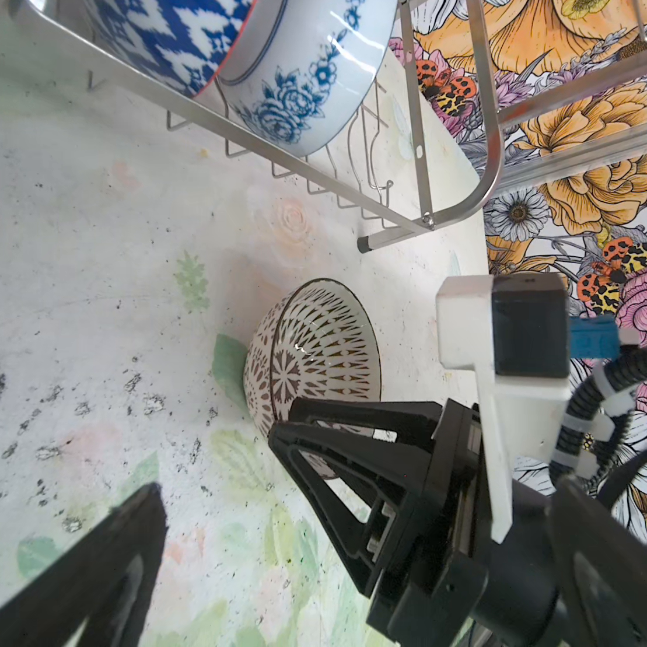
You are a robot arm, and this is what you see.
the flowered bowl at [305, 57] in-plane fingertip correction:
21mm left and 93mm up
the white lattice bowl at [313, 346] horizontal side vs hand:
left
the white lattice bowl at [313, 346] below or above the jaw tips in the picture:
above
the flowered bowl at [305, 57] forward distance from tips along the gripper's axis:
133mm
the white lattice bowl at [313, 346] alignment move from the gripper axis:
32mm left and 83mm down
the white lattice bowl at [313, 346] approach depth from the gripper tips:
182mm
